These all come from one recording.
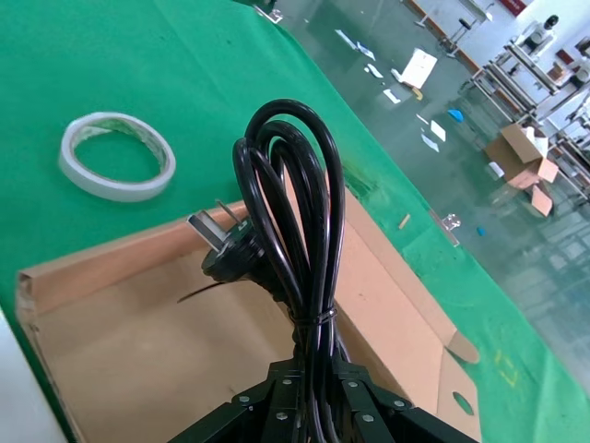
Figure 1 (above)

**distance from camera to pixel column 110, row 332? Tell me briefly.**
It's 236 mm away.

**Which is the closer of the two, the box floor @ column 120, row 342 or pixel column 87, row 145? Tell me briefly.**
The box floor @ column 120, row 342 is closer.

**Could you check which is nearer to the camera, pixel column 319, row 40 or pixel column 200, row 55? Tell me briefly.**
Going with pixel column 200, row 55.

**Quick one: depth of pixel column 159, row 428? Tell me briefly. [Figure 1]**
Maybe 221 mm.

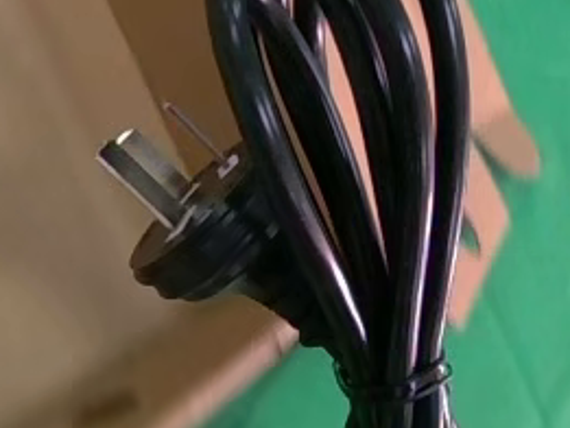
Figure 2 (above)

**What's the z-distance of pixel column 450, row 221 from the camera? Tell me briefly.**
I'd say 134 mm.

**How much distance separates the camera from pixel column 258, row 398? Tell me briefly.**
Depth: 302 mm.

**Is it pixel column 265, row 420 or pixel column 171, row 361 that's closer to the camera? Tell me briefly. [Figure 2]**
Pixel column 171, row 361 is nearer the lens.

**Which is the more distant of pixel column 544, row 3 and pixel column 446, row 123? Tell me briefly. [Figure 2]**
The more distant is pixel column 544, row 3.

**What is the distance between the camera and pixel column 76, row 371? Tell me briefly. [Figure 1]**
The camera is 214 mm from pixel column 76, row 371.

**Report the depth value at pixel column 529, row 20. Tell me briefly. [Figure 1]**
Approximately 5653 mm.

